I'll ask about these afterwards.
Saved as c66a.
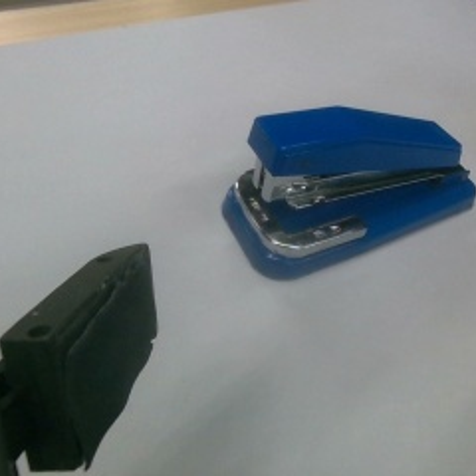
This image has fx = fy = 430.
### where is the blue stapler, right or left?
right

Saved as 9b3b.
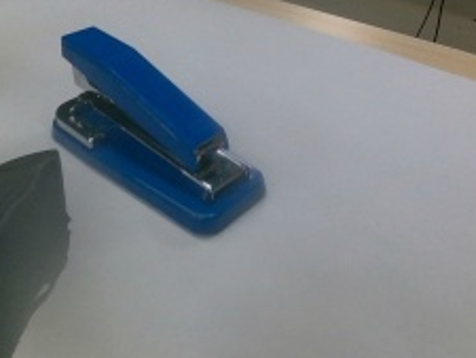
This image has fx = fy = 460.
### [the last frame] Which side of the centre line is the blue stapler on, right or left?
left

